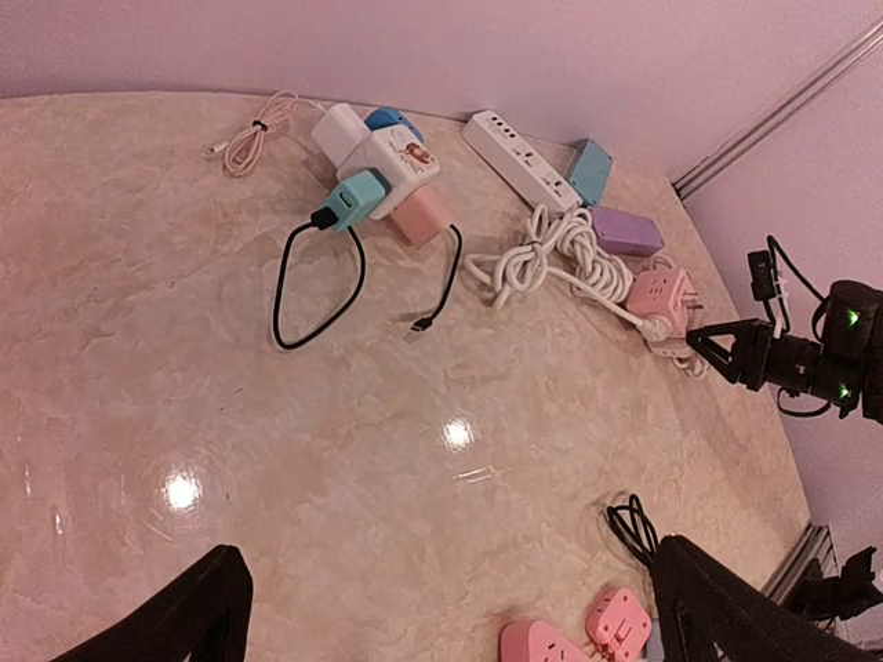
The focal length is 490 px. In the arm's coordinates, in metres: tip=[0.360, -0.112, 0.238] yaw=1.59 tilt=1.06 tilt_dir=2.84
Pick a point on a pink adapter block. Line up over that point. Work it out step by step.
Pink adapter block: pixel (617, 624)
Spot straight below the gripper: (273, 575)
Offset right in the image ≈ 0.287 m
Offset up in the image ≈ -0.050 m
Image right, in the arm's axes = (cos(yaw), sin(yaw)) = (cos(1.59), sin(1.59)) = (-0.019, 1.000)
Image up, in the arm's axes = (-sin(yaw), cos(yaw)) = (-1.000, -0.019)
Move = offset right × image right + offset up × image up = 0.287 × (-0.019, 1.000) + (-0.050) × (-1.000, -0.019) = (0.045, 0.288) m
Goal = tip + move = (0.360, -0.112) + (0.045, 0.288) = (0.405, 0.176) m
Length of the move = √(0.045² + 0.288²) = 0.291 m
Lined up before moving (within 0.02 m)? 0.291 ≥ 0.02, so no
